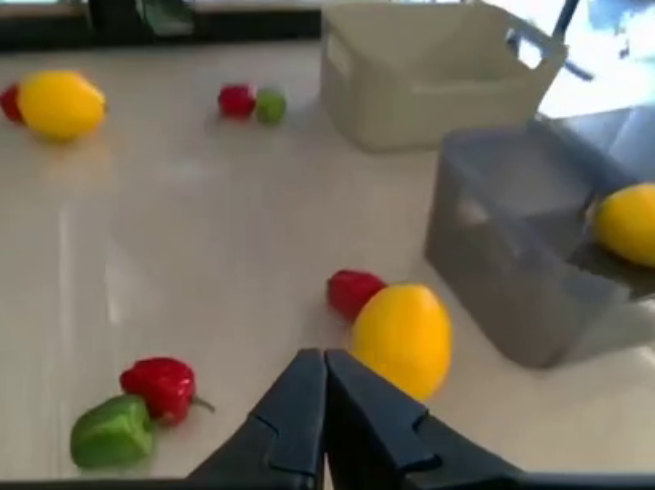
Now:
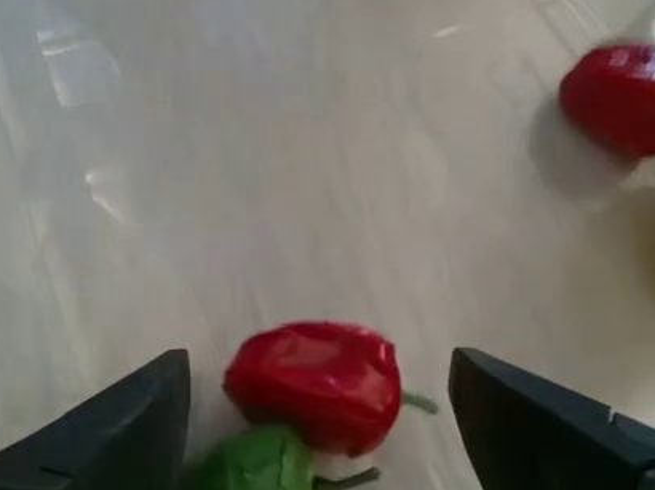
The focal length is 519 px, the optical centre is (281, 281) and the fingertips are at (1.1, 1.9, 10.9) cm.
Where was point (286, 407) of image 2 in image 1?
[144, 392]
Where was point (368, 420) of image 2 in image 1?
[179, 401]
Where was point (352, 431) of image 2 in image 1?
[172, 407]
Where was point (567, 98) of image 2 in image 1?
[329, 293]
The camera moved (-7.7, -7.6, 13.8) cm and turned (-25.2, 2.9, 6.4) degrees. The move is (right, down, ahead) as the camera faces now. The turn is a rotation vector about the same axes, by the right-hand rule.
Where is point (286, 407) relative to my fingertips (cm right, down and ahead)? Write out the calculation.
Match in image 1: (144, 392)
Lens distortion: small
Without the rotation = (144, 392) rotated by (25.2, -2.9, -6.4) degrees = (116, 177)
Parallax in y = 177 - 407 = -230 px
Pixels from centre = 177 - 281 = -104 px
Depth = (focal length * move down - pixels from centre * move ahead) / parallax = (519 * (-7.6) - (-104) * 13.8) / (-230) = (-3944.4 - (-1435.2)) / (-230) = -2509.2 / (-230) = 10.9 cm
Right of the camera = (x - centre x) * depth / focal length = (286 - 281) * 10.9 / 519 = 0.1 cm
Down from the camera = (y - centre y) * depth / focal length = (407 - 281) * 10.9 / 519 = 2.6 cm
From the fingertips = (right, down, depth) - fingertips = (0.1, 2.6, 10.9) - (1.1, 1.9, 10.9) = (-1.0, 0.7, 0.0) cm
Between the fingers? yes
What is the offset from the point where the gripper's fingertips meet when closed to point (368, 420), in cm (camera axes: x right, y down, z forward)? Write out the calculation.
Match in image 1: (179, 401)
Lens distortion: small
Without the rotation = (179, 401) rotated by (25.2, -2.9, -6.4) degrees = (153, 182)
Parallax in y = 182 - 420 = -238 px
Pixels from centre = 182 - 281 = -99 px
Depth = (focal length * move down - pixels from centre * move ahead) / parallax = (519 * (-7.6) - (-99) * 13.8) / (-238) = (-3944.4 - (-1366.2)) / (-238) = -2578.2 / (-238) = 10.8 cm
Right of the camera = (x - centre x) * depth / focal length = (368 - 281) * 10.8 / 519 = 1.8 cm
Down from the camera = (y - centre y) * depth / focal length = (420 - 281) * 10.8 / 519 = 2.9 cm
From the fingertips = (right, down, depth) - fingertips = (1.8, 2.9, 10.8) - (1.1, 1.9, 10.9) = (0.7, 1.0, -0.1) cm
Between the fingers? yes
